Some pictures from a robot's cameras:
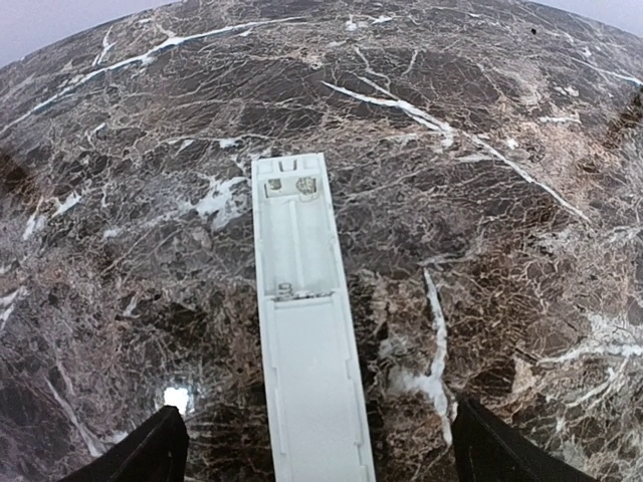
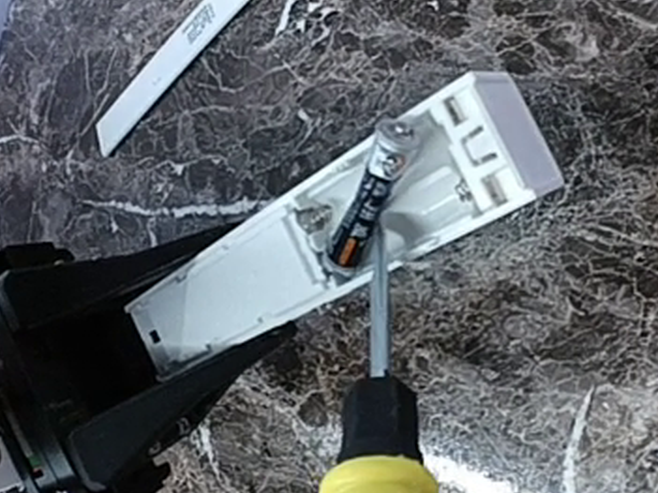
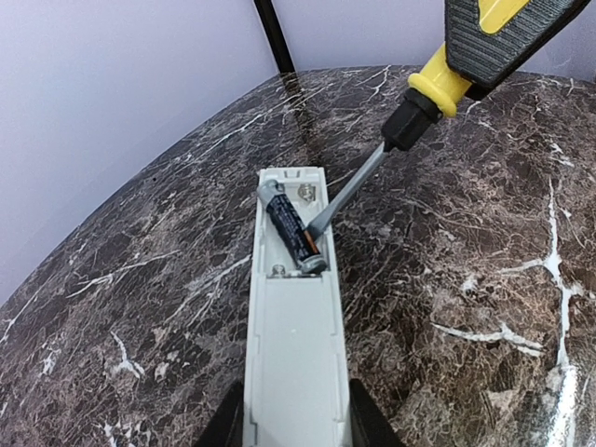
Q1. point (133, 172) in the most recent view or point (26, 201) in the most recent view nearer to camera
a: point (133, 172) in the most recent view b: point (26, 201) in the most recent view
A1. b

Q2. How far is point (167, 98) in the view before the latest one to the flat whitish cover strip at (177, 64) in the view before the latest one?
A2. 2.1 cm

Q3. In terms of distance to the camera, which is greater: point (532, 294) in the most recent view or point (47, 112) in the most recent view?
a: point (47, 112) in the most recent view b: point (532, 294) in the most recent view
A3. a

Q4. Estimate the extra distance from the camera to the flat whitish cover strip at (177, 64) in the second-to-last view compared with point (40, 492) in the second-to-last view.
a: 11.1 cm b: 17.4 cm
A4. b

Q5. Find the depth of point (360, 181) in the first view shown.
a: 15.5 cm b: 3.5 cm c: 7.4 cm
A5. a

